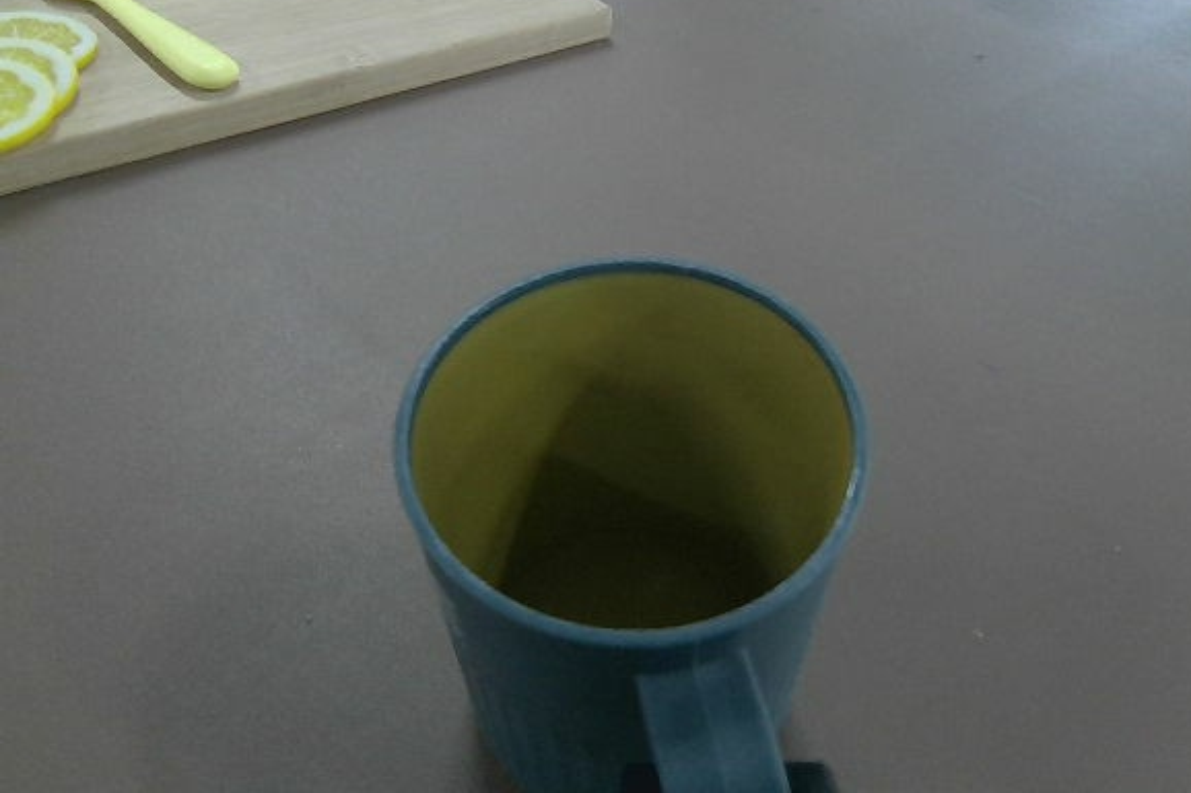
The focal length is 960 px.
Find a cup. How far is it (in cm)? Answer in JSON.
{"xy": [625, 550], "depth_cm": 25.1}
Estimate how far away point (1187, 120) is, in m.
0.541
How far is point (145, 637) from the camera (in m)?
0.229
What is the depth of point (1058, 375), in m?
0.353
